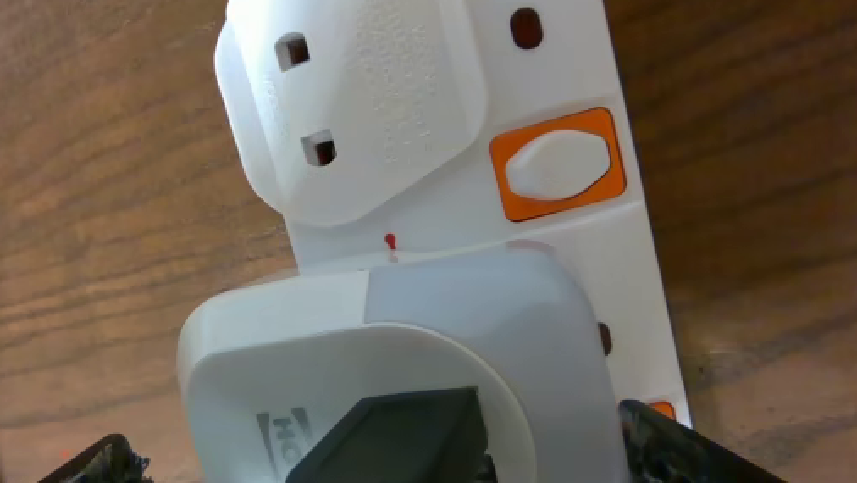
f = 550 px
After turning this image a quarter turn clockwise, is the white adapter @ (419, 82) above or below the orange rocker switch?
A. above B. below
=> A.
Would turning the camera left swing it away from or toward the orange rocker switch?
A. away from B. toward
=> A.
